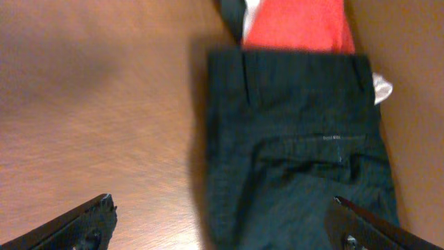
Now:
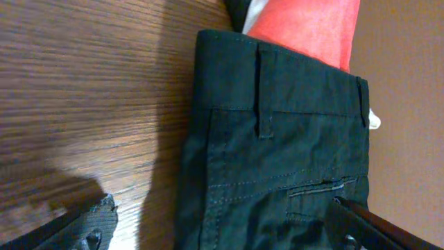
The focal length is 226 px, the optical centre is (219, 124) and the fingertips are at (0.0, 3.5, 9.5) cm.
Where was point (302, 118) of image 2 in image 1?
[286, 90]
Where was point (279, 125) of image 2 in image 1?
[265, 96]
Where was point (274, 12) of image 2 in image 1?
[259, 27]
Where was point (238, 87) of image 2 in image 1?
[233, 77]
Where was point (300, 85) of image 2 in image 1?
[281, 70]
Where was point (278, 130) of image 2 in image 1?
[265, 99]
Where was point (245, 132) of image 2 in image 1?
[239, 102]
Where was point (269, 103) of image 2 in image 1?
[255, 83]
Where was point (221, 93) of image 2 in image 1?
[222, 83]
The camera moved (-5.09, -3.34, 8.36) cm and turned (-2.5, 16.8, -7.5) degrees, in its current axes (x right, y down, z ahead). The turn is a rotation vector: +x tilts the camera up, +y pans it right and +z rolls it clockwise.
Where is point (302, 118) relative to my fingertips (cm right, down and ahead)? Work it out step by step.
Match in image 1: (286, 90)
Lens distortion: small
With the camera's turn undone = (286, 90) rotated by (2.5, -16.8, 7.5) degrees = (223, 86)
Parallax in x = 223 − 302 = -79 px
Pixels from centre = 223 − 219 = 4 px
Depth = (focal length × move right − pixels from centre × move ahead) / parallax = (226 × (-5.09) − 4 × 8.36) / (-79) = (-1150.34 − 33.44) / (-79) = -1183.78 / (-79) = 15.0 cm
Right of the camera = (x − centre x) × depth / focal length = (302 − 219) × 15.0 / 226 = 5.5 cm
Down from the camera = (y − centre y) × depth / focal length = (118 − 124) × 15.0 / 226 = -0.4 cm
From the fingertips = (right, down, depth) − fingertips = (5.5, -0.4, 15.0) − (0.0, 3.5, 9.5) = (5.5, -3.9, 5.5) cm
If I closed now, would that point be between the fingertips? no
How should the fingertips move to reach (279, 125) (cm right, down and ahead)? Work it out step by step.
Match in image 1: (265, 96)
Lens distortion: small
With the camera's turn undone = (265, 96) rotated by (2.5, -16.8, 7.5) degrees = (202, 88)
Parallax in x = 202 − 279 = -77 px
Pixels from centre = 202 − 219 = -17 px
Depth = (focal length × move right − pixels from centre × move ahead) / parallax = (226 × (-5.09) − (-17) × 8.36) / (-77) = (-1150.34 − (-142.12)) / (-77) = -1008.22 / (-77) = 13.1 cm
Right of the camera = (x − centre x) × depth / focal length = (279 − 219) × 13.1 / 226 = 3.5 cm
Down from the camera = (y − centre y) × depth / focal length = (125 − 124) × 13.1 / 226 = 0.1 cm
From the fingertips = (right, down, depth) − fingertips = (3.5, 0.1, 13.1) − (0.0, 3.5, 9.5) = (3.5, -3.4, 3.6) cm
If I closed now, would that point be between the fingertips? no
